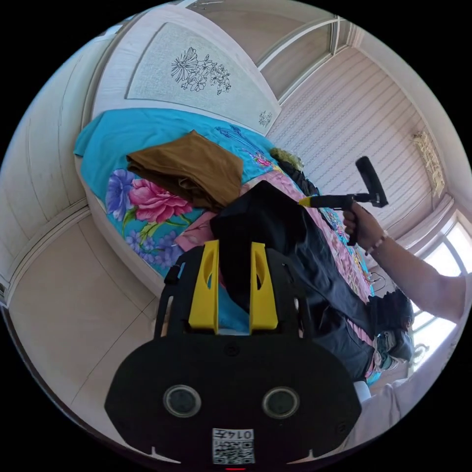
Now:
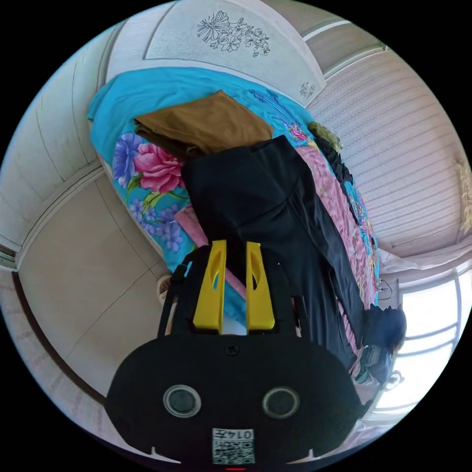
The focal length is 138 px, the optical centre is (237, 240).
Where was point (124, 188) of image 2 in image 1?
[120, 221]
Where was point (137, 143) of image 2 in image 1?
[131, 178]
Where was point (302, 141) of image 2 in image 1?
[267, 168]
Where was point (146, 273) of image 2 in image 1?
[139, 316]
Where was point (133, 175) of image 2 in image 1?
[128, 208]
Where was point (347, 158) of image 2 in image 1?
[310, 174]
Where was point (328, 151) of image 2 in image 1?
[292, 172]
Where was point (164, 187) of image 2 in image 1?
[161, 217]
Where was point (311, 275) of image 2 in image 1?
[304, 276]
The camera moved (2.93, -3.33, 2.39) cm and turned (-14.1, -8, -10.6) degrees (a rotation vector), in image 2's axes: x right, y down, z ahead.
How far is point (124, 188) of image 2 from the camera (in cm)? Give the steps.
In image 1: (120, 221)
Lens distortion: too large to triangulate
Depth by eye ≈ 20.8 cm
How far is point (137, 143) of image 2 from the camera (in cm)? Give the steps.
In image 1: (131, 178)
Lens distortion: too large to triangulate
Depth by eye ≈ 18.3 cm
